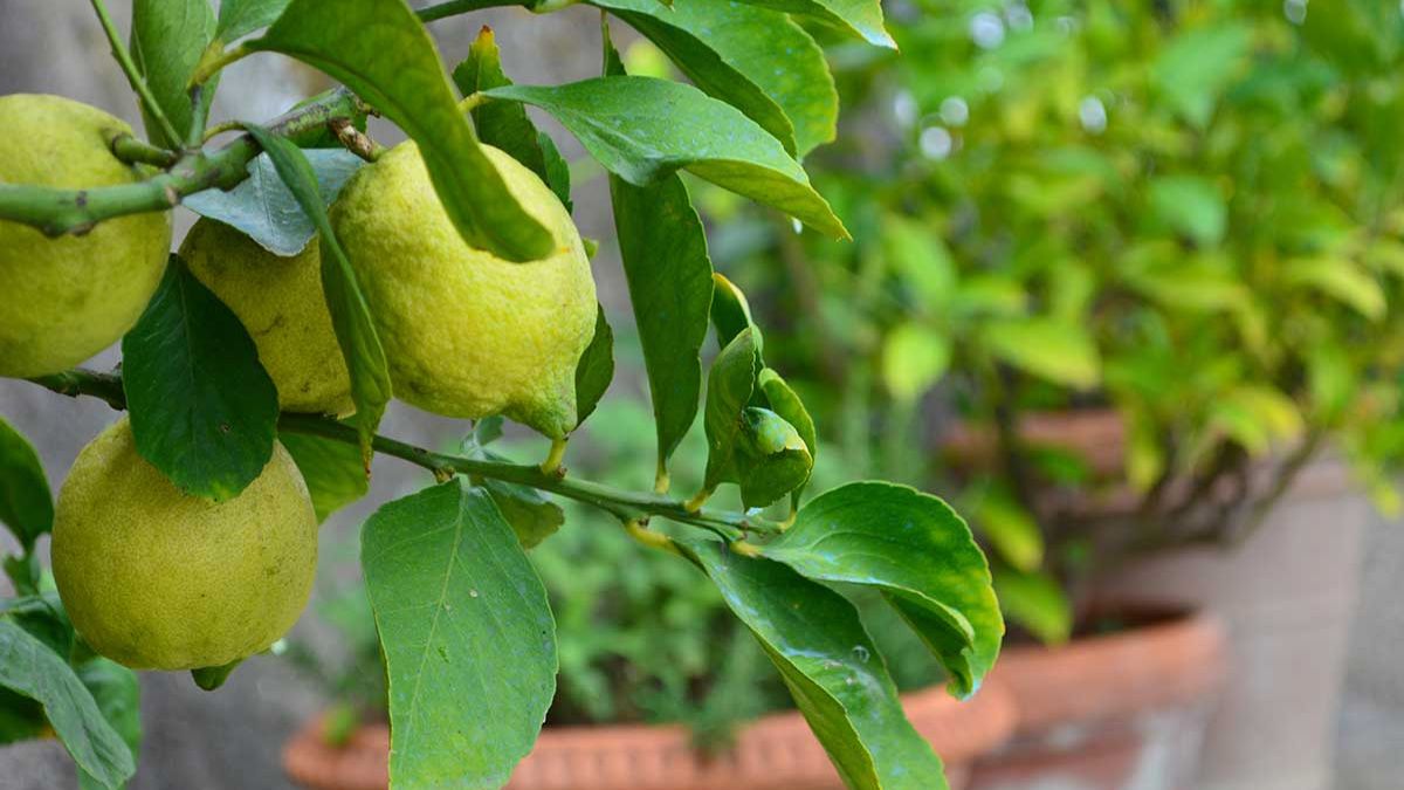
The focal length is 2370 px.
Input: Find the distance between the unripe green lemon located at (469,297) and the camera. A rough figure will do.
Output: 22 inches
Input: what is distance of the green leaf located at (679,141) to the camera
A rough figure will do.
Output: 23 inches
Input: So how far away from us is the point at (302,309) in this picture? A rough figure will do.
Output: 24 inches
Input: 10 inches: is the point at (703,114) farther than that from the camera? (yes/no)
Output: Yes
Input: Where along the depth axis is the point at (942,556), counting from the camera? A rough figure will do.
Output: 25 inches
